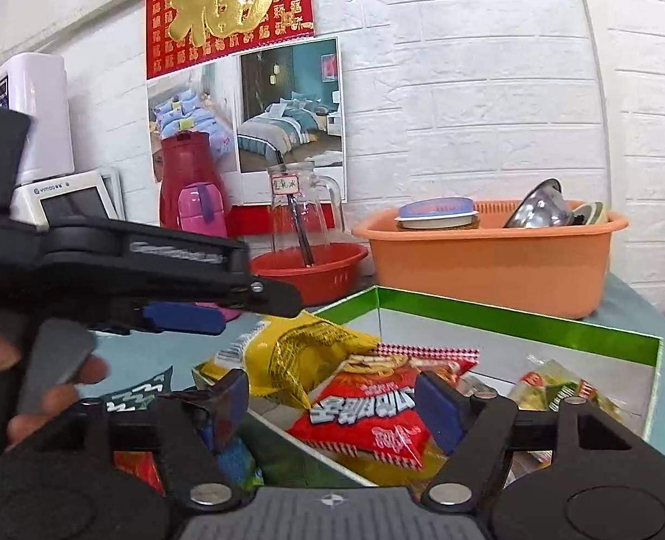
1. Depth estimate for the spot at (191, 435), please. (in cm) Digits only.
7.3
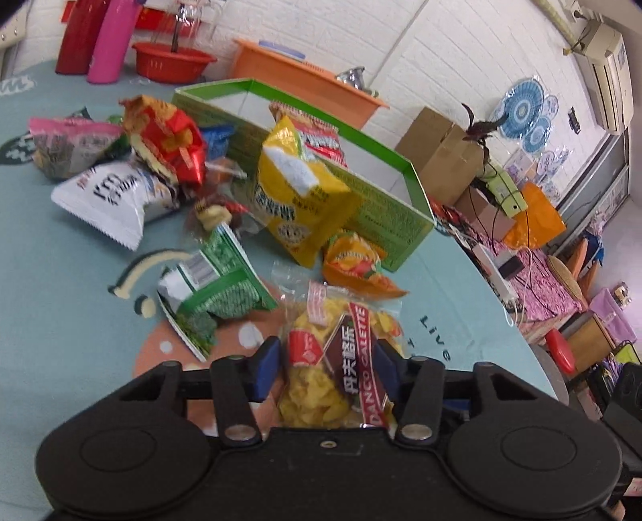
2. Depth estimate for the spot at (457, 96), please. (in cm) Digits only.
78.7
